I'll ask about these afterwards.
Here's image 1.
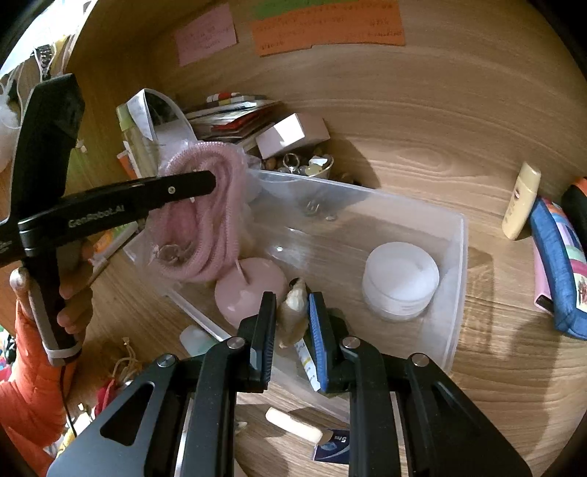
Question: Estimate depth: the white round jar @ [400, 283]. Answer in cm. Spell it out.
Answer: Sixteen centimetres.

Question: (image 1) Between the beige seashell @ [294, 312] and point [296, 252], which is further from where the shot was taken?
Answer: Point [296, 252].

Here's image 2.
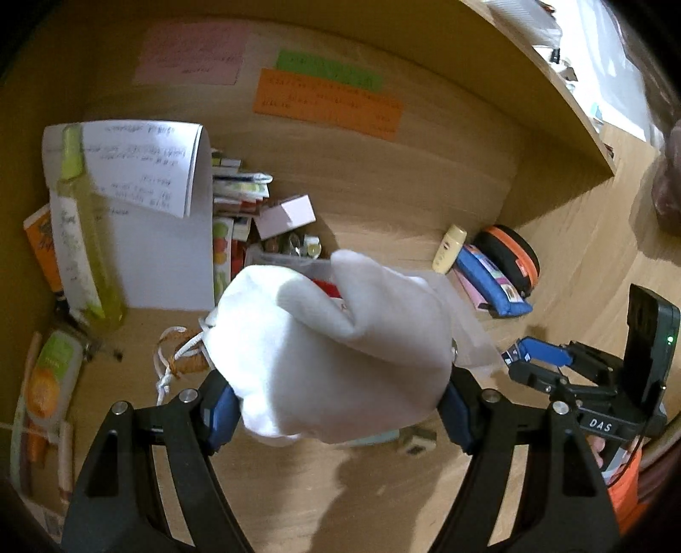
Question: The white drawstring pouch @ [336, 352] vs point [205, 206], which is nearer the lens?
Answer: The white drawstring pouch @ [336, 352].

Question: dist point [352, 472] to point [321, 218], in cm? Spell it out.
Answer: Thirty-four centimetres.

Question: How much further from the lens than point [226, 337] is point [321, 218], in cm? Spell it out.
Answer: Thirty-two centimetres.

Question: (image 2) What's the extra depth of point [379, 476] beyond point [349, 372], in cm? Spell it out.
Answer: Ten centimetres.

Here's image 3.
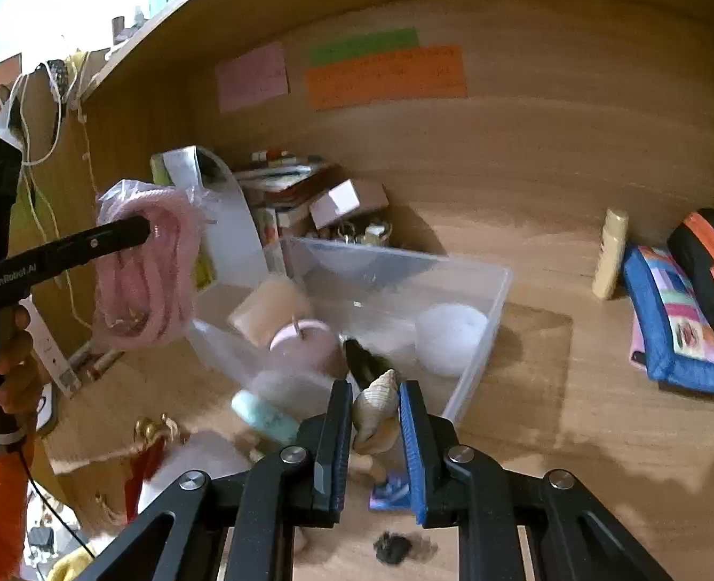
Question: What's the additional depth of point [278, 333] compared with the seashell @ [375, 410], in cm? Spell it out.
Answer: Seventeen centimetres.

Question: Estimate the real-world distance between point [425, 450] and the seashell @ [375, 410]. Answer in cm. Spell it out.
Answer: Four centimetres.

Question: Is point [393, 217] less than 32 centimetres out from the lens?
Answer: Nope.

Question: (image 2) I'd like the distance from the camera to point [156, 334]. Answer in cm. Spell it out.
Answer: Twenty-three centimetres.

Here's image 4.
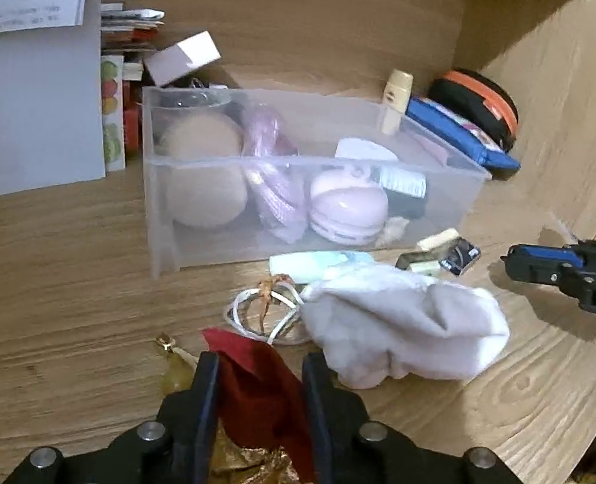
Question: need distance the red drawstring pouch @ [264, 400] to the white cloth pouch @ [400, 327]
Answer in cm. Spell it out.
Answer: Seven centimetres.

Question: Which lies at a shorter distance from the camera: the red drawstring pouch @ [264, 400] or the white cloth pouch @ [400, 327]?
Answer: The red drawstring pouch.

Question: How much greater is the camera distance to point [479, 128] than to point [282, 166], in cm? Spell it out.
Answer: Twenty-seven centimetres.

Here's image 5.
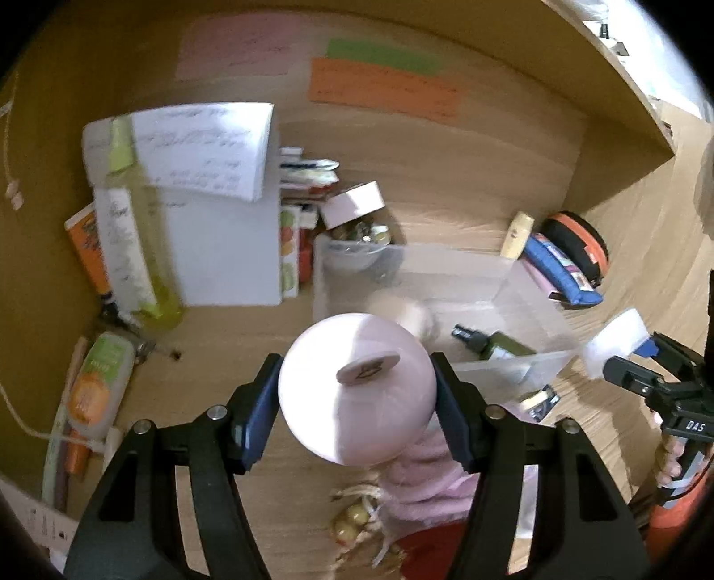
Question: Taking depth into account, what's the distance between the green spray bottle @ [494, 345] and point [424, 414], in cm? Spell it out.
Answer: Nineteen centimetres.

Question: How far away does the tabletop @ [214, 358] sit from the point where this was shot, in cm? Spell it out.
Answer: Twenty-three centimetres.

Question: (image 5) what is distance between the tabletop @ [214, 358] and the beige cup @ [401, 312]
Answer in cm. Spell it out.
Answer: Eighteen centimetres.

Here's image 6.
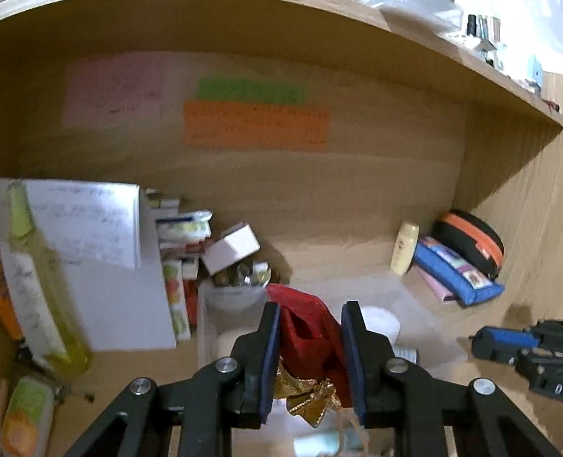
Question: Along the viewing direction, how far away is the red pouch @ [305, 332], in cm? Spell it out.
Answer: Twelve centimetres.

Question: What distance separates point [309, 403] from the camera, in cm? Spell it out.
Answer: Eleven centimetres.

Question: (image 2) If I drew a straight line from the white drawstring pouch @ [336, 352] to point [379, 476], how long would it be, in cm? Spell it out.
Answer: Eighteen centimetres.

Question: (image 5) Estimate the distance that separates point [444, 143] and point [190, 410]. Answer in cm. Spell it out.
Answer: Forty-five centimetres.

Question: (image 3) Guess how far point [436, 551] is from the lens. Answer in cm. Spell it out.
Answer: Fourteen centimetres.

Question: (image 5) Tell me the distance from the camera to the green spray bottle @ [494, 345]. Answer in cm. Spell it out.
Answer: Twenty-five centimetres.

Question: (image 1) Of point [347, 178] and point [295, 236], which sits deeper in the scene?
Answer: Point [347, 178].

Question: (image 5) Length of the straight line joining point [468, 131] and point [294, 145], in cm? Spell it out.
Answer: Twenty-five centimetres.

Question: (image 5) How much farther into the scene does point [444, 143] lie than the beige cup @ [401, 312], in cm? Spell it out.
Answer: Twelve centimetres.

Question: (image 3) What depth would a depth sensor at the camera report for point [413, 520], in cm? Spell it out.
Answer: Sixteen centimetres.

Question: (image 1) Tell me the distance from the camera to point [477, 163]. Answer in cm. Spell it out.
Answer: Twenty centimetres.

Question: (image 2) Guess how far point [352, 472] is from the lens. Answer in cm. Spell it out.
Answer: Eighteen centimetres.

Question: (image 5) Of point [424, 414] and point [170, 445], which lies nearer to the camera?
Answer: Point [170, 445].

